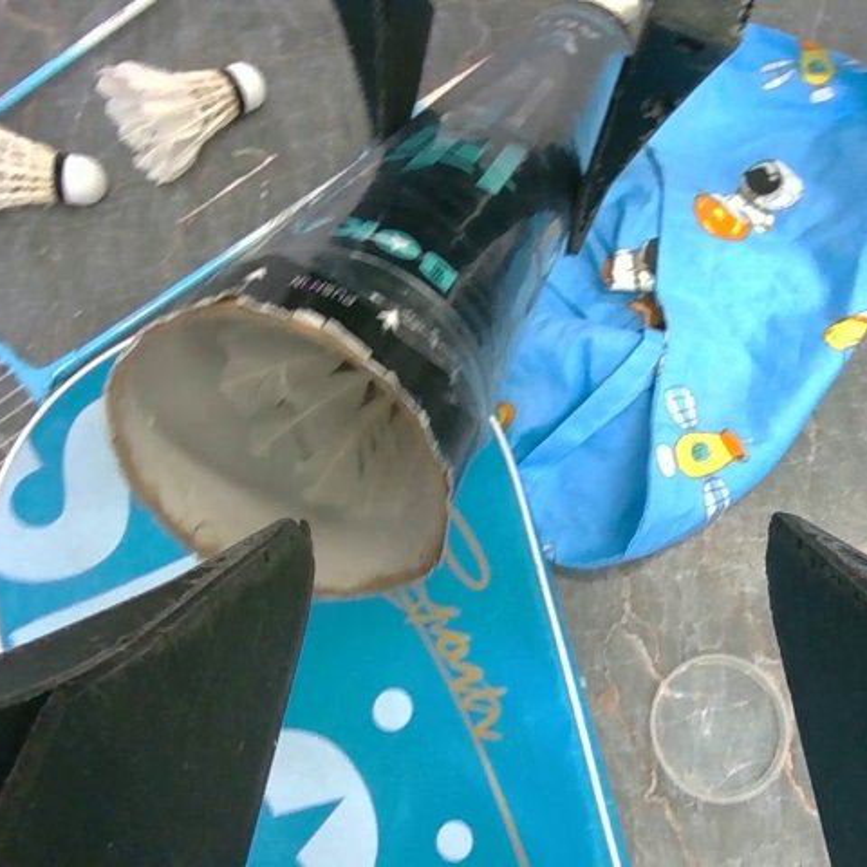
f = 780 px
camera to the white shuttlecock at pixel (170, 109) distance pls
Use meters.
0.415

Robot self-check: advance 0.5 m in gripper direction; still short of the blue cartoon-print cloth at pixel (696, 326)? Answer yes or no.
No

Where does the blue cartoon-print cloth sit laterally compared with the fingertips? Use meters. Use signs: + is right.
0.080

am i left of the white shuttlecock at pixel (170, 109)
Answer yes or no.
No

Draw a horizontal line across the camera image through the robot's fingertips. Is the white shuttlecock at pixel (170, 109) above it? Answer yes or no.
Yes

